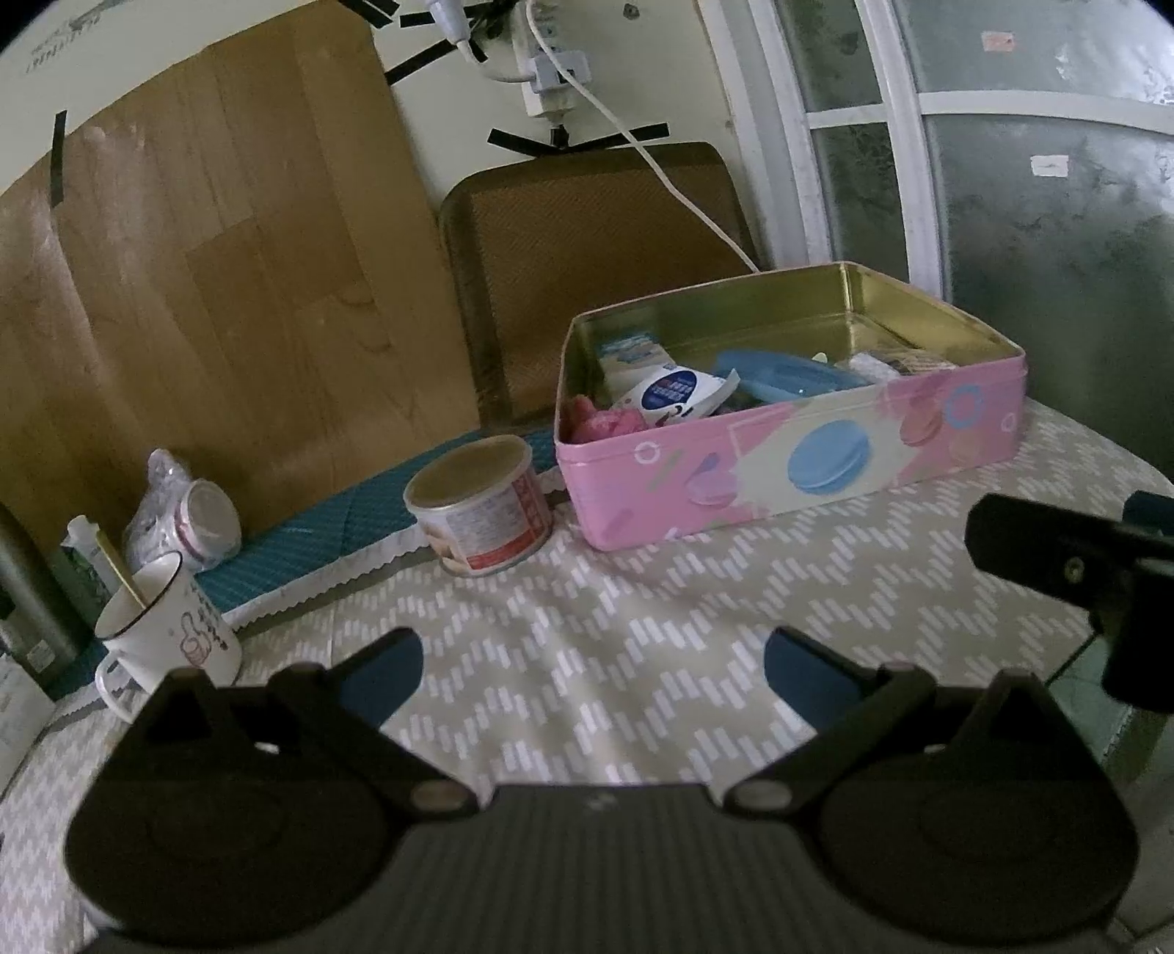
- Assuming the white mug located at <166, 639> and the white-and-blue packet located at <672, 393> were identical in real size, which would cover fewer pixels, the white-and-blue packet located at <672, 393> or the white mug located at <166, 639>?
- the white-and-blue packet
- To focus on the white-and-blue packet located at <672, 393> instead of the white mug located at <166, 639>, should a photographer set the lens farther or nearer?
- farther
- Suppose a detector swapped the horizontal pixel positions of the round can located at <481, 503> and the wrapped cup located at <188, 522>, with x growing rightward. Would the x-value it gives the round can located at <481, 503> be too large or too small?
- too small
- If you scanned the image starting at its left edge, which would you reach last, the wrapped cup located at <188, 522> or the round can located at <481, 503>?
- the round can
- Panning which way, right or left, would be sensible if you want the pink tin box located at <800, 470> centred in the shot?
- right
